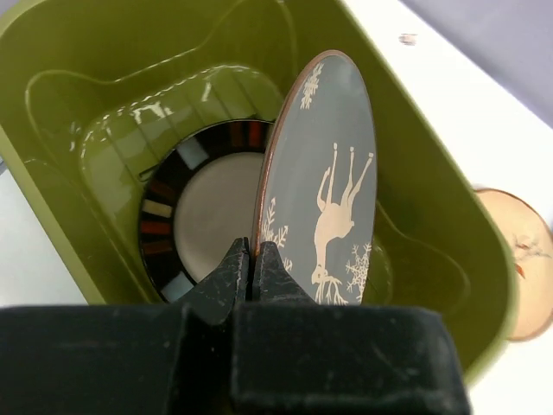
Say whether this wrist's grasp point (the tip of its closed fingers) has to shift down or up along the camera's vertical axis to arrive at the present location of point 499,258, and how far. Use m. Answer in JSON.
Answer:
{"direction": "down", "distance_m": 0.023}

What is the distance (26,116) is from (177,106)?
0.512 ft

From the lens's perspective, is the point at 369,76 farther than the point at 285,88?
No

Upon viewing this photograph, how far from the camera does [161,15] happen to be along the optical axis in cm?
28.9

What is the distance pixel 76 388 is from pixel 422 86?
568 millimetres

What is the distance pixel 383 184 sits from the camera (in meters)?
0.353

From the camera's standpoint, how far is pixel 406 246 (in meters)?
0.367

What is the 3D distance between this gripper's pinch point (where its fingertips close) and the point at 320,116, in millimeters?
88

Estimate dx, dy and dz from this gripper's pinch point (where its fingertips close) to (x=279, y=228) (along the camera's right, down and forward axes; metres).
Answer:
(0.010, -0.008, 0.020)

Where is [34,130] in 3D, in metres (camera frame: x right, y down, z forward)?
(-0.181, -0.061, 0.257)

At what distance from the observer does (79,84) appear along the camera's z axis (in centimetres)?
29.3

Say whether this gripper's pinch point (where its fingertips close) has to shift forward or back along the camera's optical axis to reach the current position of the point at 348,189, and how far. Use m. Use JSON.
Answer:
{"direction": "forward", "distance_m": 0.103}

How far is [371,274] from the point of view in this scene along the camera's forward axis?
395mm

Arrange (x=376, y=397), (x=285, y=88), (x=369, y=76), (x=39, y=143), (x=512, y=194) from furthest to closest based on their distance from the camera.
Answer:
(x=512, y=194), (x=285, y=88), (x=369, y=76), (x=39, y=143), (x=376, y=397)

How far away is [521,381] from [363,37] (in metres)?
0.470

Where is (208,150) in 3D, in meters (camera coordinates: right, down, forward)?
(-0.063, -0.061, 0.347)

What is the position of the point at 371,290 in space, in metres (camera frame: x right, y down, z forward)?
(0.116, 0.091, 0.390)

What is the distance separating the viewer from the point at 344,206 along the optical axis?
25.2 cm

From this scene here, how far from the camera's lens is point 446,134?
0.493 meters

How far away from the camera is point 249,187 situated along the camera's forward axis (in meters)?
0.350

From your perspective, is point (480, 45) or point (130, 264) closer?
point (130, 264)

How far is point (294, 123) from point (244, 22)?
0.231 meters

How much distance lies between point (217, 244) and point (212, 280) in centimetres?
24.4

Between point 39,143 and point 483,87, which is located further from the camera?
point 483,87

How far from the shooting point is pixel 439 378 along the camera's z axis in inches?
1.17

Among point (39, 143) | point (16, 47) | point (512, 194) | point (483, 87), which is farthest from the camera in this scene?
point (483, 87)

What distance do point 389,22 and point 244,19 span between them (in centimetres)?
28.9
